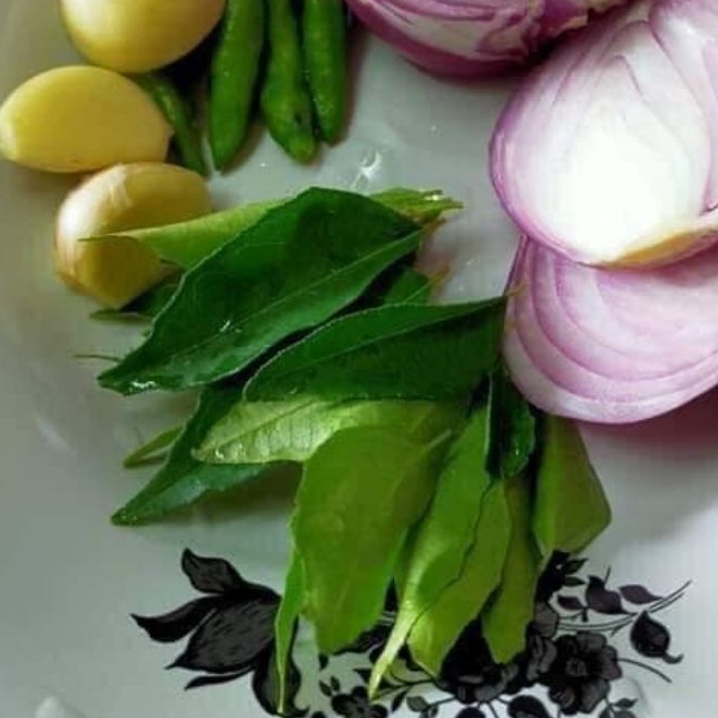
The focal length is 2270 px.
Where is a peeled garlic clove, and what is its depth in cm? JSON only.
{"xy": [79, 121], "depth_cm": 41.5}
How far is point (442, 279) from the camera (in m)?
0.42
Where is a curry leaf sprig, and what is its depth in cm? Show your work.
Pixel: (357, 422)
Edges: (194, 220), (523, 642)
Apparent size = √((523 − 194)² + (642 − 220)²) = 535 px
True size ≈ 9.3 cm
Depth = focal length × true size ÷ apparent size = 2270 × 9.3 ÷ 535 = 39.5 cm
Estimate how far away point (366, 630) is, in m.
0.38
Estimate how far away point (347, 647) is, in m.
0.39
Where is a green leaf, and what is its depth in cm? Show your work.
Pixel: (249, 213)
Edges: (96, 237), (455, 200)
Apparent size = √((455 − 96)² + (237 − 200)²) = 361 px
True size ≈ 6.5 cm
Depth = focal length × true size ÷ apparent size = 2270 × 6.5 ÷ 361 = 40.9 cm
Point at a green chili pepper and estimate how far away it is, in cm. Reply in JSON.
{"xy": [239, 6], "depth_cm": 43.7}
